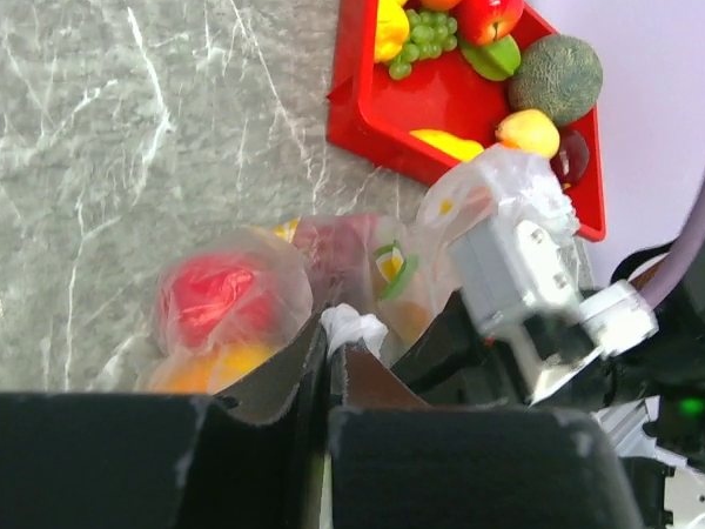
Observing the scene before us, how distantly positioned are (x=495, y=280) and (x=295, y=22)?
404 millimetres

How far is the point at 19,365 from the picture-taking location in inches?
11.34

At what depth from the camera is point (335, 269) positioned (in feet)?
1.24

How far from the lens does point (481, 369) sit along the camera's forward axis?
0.678ft

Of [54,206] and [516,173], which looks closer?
[516,173]

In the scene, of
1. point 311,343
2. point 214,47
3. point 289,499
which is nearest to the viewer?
point 289,499

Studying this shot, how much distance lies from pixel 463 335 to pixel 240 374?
5.48 inches

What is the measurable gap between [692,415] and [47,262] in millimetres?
396

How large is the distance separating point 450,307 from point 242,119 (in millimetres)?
282

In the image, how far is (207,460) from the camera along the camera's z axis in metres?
0.04

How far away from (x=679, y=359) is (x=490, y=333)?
0.10m

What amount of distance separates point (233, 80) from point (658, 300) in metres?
0.37

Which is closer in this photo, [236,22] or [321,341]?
[321,341]

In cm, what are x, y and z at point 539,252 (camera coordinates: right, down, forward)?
(7.2, -0.5, 17.5)

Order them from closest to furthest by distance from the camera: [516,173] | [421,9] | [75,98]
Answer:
[516,173]
[75,98]
[421,9]

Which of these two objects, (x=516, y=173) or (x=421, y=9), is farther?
(x=421, y=9)

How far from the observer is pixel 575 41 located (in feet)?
1.94

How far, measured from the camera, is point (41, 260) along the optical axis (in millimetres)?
304

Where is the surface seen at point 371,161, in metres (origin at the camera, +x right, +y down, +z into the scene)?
(0.021, -0.110, 0.492)

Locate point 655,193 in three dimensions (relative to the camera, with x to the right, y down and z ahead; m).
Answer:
(0.480, -0.113, 0.723)

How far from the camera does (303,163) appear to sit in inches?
17.45

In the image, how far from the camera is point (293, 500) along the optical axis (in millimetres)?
64

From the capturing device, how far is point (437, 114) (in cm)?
56.7
